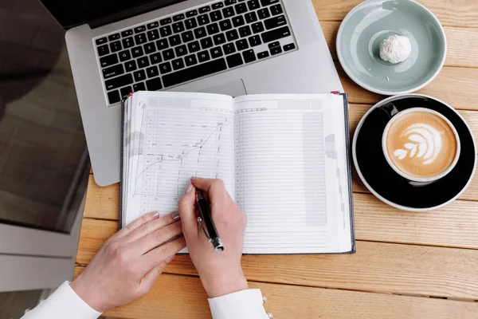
Prompt: What depth does the camera see the keyboard key at [194, 72] at? (in centimetres) Roughly is fine. Return JSON.
Response: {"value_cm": 76}

Prompt: How much distance separates the camera from the black pen? (in centimetres) Roughly is fine. Return JSON.
Response: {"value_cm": 67}

Prompt: If I'm looking through this camera, how far away is the open notebook? (in centimetres) Roughly is fine. Return JSON.
Response: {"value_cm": 72}

Prompt: Find the depth of the black saucer at [397, 183]. (in centimetres) Roughly is fine. Return JSON.
Response: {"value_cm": 70}

Prompt: From the camera's point of view, is the notebook page at [288, 172] more than 40cm away? Return JSON.
Response: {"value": true}

Prompt: From the camera, how far is the point at [362, 209]? (in centimetres) Roughly is fine. Return JSON.
Response: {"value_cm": 72}

Prompt: Now find how far the black pen at [208, 222] is from the black saucer at [397, 183]. (in centimetres) Roughly is fine. Return JSON.
Response: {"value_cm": 25}

